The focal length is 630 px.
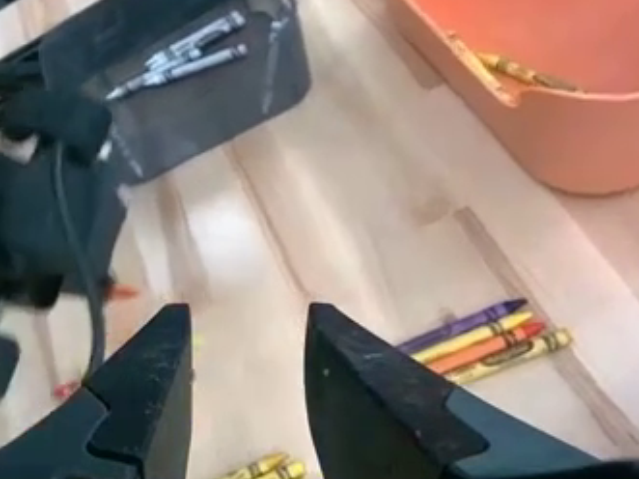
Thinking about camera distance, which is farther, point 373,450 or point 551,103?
point 551,103

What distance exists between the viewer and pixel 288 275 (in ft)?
1.408

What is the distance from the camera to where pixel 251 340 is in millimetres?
412

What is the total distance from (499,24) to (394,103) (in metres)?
0.093

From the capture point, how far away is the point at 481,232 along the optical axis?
41.4cm

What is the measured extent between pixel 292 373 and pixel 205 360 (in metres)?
0.061

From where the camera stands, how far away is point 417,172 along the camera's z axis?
445 millimetres

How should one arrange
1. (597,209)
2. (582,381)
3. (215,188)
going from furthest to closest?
(215,188) → (597,209) → (582,381)

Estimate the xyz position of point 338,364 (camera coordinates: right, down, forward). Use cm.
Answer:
(0.2, 1.7, 8.9)

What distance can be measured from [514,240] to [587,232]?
1.55 inches

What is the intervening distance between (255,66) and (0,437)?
1.143ft

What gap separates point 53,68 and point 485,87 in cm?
33.0

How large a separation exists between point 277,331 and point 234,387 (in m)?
0.045

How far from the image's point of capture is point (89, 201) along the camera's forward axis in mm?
290

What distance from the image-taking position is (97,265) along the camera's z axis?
29.6 cm

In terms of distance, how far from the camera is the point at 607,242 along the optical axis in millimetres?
394

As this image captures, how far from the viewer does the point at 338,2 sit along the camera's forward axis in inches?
21.23

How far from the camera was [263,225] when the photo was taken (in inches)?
17.79

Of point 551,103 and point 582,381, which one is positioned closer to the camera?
point 551,103

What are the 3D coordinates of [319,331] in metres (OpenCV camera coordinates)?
(0.000, 0.014, 0.098)

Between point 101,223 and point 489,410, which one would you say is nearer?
point 489,410

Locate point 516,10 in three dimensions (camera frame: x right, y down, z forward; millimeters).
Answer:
(139, -165, 482)

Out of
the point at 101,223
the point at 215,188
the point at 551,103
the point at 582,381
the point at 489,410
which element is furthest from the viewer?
the point at 215,188
